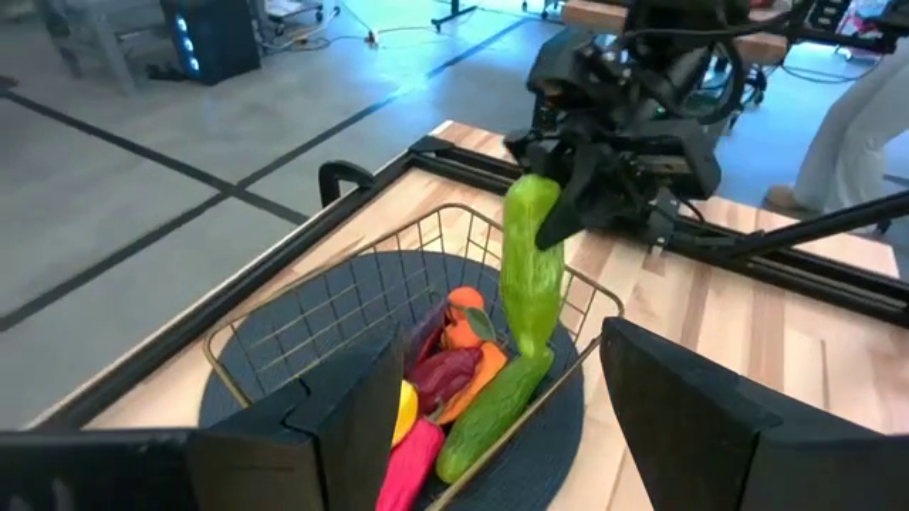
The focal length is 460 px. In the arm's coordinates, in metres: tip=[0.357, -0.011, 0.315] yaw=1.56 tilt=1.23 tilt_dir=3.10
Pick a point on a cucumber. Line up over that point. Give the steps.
Cucumber: at (531, 264)
Spot straight below the gripper: below the picture
Error right in the picture ~ 0.052 m
Error up in the picture ~ 0.182 m
Picture right, in the arm's axes = (cos(yaw), sin(yaw)) = (cos(1.56), sin(1.56)) = (0.011, 1.000)
Picture up, in the arm's axes = (-sin(yaw), cos(yaw)) = (-1.000, 0.011)
Move = error right * picture right + error up * picture up = 0.052 * (0.011, 1.000) + 0.182 * (-1.000, 0.011) = (-0.181, 0.054) m
Goal = tip + move = (0.357, -0.011) + (-0.181, 0.054) = (0.176, 0.043) m
Length of the move = sqrt((-0.181)**2 + 0.054**2) = 0.189 m
Already lined up (within 0.02 m)? 0.189 >= 0.02, so no
